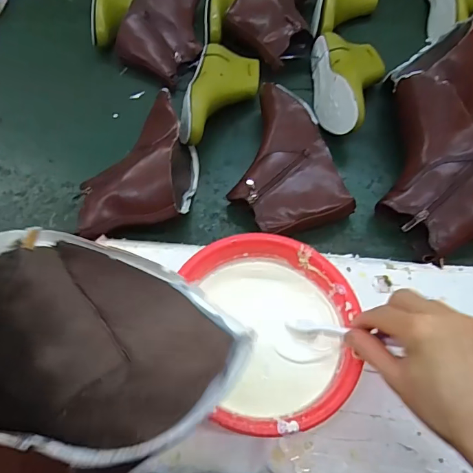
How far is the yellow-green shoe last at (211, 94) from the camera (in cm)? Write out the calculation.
Edges: (225, 47), (186, 144)
True size: about 17.1 cm
Size in pixels = sqrt((225 - 186)^2 + (144 - 47)^2) = 105 px
Focal length: about 400 px
Depth = focal length * true size / size in pixels = 400 * 17.1 / 105 = 65.1 cm
